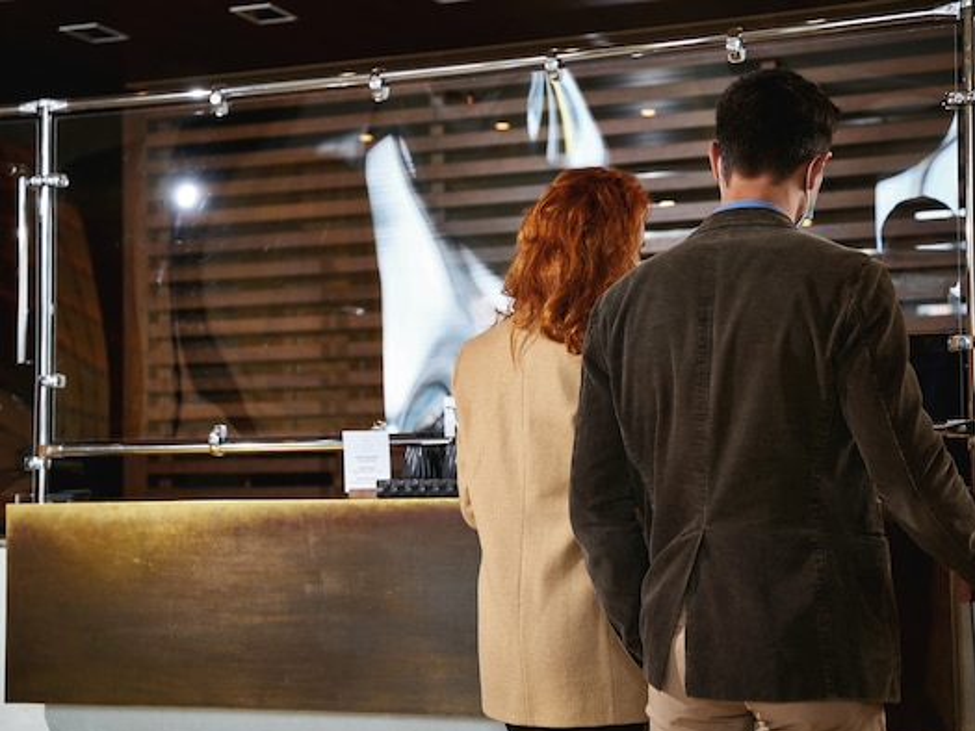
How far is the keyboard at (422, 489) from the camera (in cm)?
335.0
